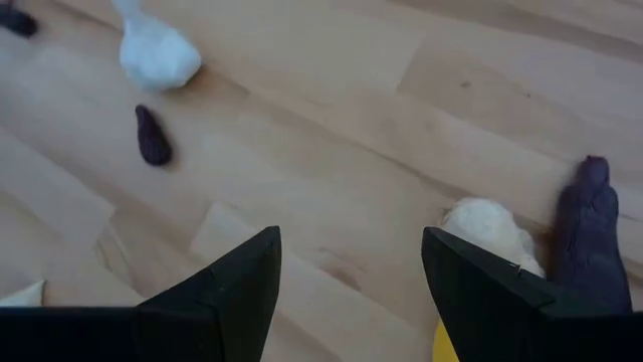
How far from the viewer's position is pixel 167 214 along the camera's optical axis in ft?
0.87

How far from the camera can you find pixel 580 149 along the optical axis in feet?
0.68

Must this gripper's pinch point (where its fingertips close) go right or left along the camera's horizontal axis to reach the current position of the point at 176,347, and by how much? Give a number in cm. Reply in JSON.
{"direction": "left", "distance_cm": 3.1}

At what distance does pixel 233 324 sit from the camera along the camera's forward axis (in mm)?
64

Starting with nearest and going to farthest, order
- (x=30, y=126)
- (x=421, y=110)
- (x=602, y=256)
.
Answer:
(x=602, y=256) < (x=421, y=110) < (x=30, y=126)

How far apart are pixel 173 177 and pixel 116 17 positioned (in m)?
0.18

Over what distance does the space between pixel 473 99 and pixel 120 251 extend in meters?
0.30

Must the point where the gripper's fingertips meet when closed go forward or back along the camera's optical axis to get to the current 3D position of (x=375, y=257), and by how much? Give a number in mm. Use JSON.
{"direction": "forward", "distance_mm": 115}

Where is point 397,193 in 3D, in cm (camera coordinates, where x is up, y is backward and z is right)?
(-0.7, -22.8, 5.1)

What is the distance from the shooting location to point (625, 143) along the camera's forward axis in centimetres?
20.2

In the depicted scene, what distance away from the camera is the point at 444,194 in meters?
0.22

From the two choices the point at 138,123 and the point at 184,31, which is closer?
the point at 138,123

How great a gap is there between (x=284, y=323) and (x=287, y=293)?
2.1cm

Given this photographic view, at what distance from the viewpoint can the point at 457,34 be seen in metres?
0.24

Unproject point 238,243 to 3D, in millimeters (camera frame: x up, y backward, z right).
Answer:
(-45, -247, -65)

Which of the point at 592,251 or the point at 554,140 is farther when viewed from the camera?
the point at 554,140

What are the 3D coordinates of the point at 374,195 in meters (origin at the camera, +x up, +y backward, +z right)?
(-0.009, -0.231, 0.035)

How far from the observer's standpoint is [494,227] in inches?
7.18

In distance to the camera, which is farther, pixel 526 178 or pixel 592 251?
pixel 526 178

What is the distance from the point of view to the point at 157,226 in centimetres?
26.4

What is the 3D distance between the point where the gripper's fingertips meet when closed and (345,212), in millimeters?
124

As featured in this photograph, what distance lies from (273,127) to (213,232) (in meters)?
0.09

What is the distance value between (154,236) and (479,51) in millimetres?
285

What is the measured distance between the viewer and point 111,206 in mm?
277

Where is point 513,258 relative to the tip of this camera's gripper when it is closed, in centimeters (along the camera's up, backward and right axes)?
(-2.4, -7.3, 9.6)

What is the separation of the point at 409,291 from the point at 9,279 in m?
0.34

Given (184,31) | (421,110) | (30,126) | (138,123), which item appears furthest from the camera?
(30,126)
